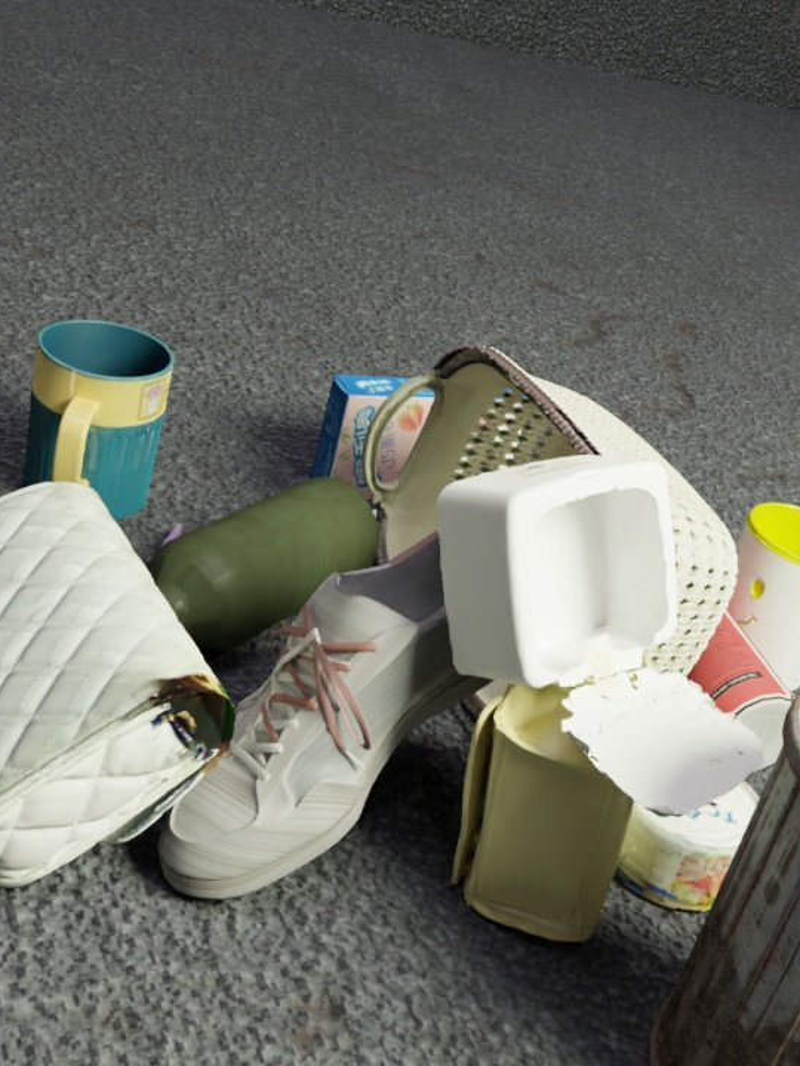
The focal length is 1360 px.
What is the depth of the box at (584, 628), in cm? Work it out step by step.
Edges: (536, 460), (662, 813)
True size ≈ 17.5 cm
Apparent size = √((662 − 536)² + (813 − 460)²) = 375 px
Depth = focal length × true size ÷ apparent size = 1360 × 17.5 ÷ 375 = 63.5 cm
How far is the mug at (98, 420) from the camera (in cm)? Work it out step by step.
Edges: (151, 334), (116, 519)
True size ≈ 11.9 cm
Apparent size = √((151 − 116)² + (519 − 334)²) = 188 px
Depth = focal length × true size ÷ apparent size = 1360 × 11.9 ÷ 188 = 86.1 cm
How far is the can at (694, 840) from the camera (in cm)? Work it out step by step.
Edges: (617, 880), (757, 794)
True size ≈ 8.9 cm
Apparent size = √((757 − 617)² + (880 − 794)²) = 164 px
Depth = focal length × true size ÷ apparent size = 1360 × 8.9 ÷ 164 = 73.8 cm
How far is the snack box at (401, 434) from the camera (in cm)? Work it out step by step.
Edges: (395, 375), (362, 491)
True size ≈ 8.9 cm
Apparent size = √((395 − 362)² + (491 − 375)²) = 121 px
Depth = focal length × true size ÷ apparent size = 1360 × 8.9 ÷ 121 = 100.0 cm
